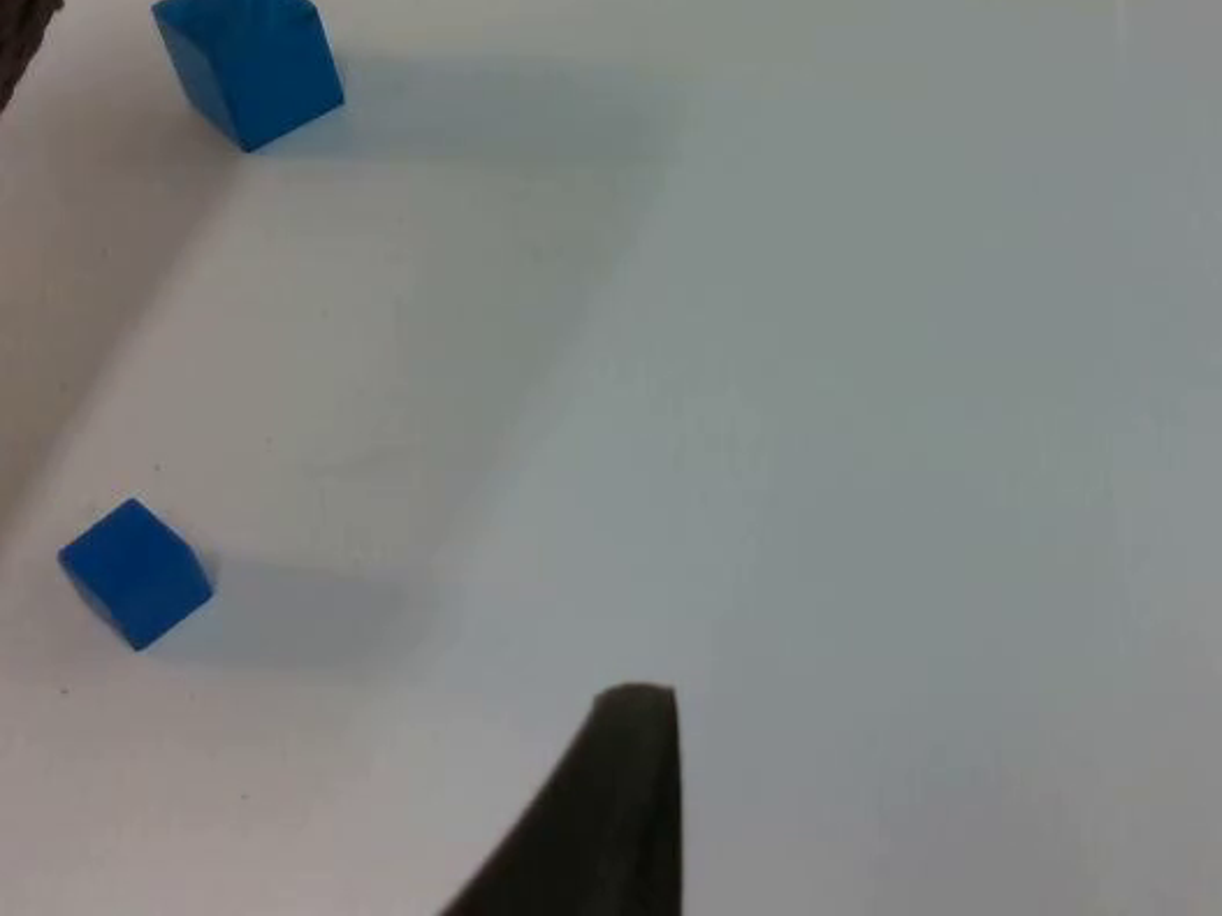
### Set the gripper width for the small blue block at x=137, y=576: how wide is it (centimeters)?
3.4

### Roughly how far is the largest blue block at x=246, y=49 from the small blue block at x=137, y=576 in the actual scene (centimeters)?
24.0

